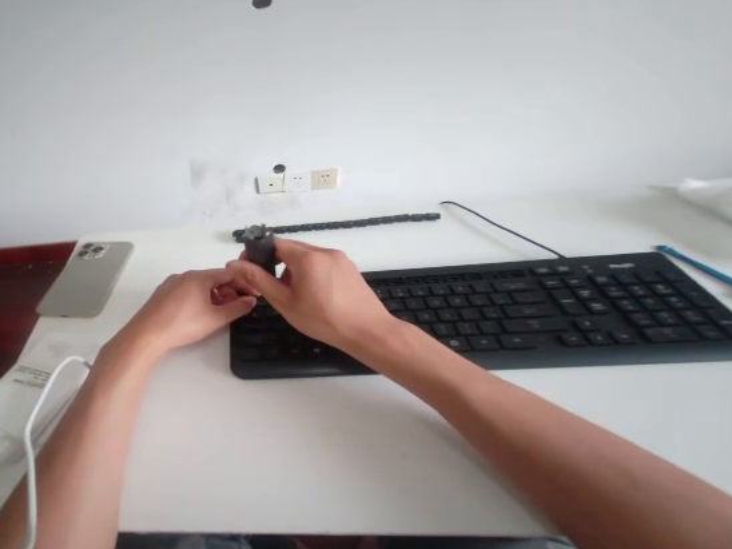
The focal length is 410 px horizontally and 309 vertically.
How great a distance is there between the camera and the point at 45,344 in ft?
1.08

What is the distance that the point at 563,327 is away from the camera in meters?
0.43

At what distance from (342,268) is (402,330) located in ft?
0.24

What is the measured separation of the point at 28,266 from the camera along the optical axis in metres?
1.44

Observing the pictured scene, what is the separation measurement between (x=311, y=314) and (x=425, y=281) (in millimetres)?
183

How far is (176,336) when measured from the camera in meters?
0.32

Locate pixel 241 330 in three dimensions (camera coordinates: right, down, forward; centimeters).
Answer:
(-11.6, 7.1, 38.2)

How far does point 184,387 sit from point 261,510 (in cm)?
13.2

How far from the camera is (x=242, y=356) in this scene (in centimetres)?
36.5

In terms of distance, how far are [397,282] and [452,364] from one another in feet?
0.54

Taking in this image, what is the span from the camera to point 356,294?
0.33 meters

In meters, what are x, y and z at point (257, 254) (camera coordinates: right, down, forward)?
(-0.083, -0.021, 0.320)

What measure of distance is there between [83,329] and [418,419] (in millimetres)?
338

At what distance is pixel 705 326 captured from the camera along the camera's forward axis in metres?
0.45

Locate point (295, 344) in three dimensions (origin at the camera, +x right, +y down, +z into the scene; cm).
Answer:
(-6.3, 8.4, 37.7)

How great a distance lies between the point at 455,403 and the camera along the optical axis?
29.8 cm

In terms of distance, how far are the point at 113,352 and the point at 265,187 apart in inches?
45.40

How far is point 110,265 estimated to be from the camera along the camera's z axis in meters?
0.45
